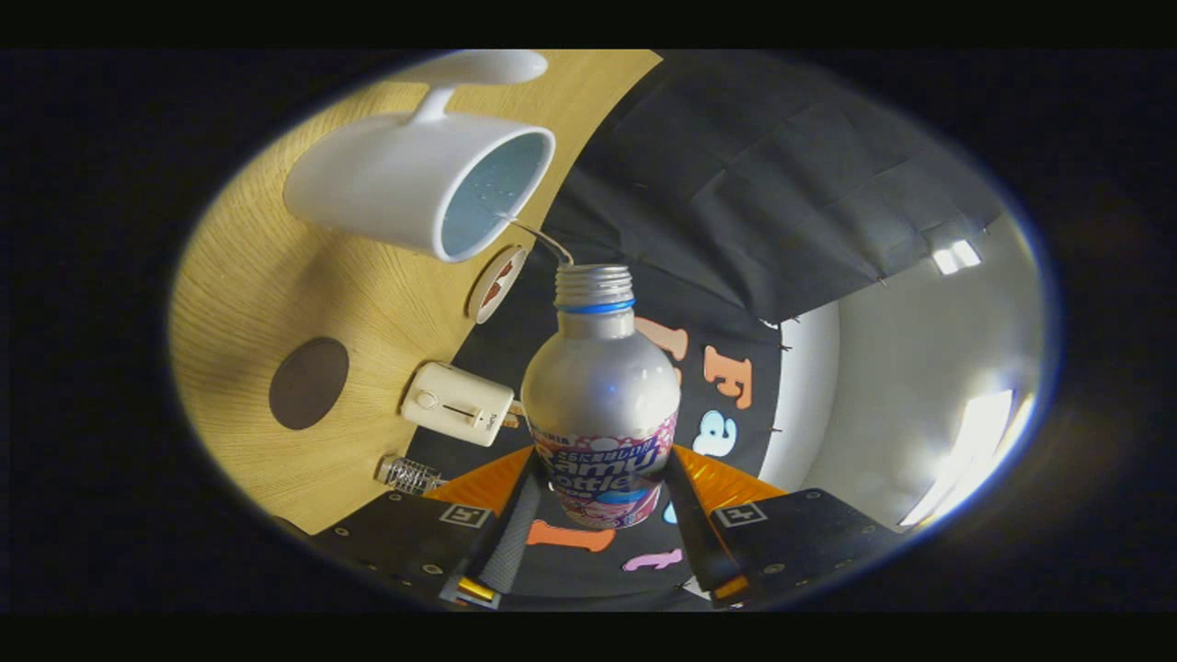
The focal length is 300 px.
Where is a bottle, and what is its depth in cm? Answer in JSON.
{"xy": [602, 393], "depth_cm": 9.8}
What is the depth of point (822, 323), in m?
1.50
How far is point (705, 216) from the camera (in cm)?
76.0
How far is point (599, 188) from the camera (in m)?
0.74
